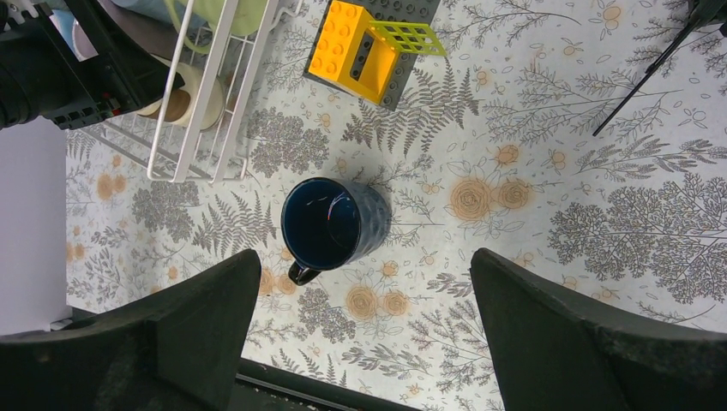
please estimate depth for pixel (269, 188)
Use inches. 19.0 in.
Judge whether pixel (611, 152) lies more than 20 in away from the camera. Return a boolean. False
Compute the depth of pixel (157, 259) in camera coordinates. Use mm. 580 mm.
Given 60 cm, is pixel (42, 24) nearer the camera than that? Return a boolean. True
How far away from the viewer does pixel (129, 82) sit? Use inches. 12.7 in.
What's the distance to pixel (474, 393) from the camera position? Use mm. 382 mm.
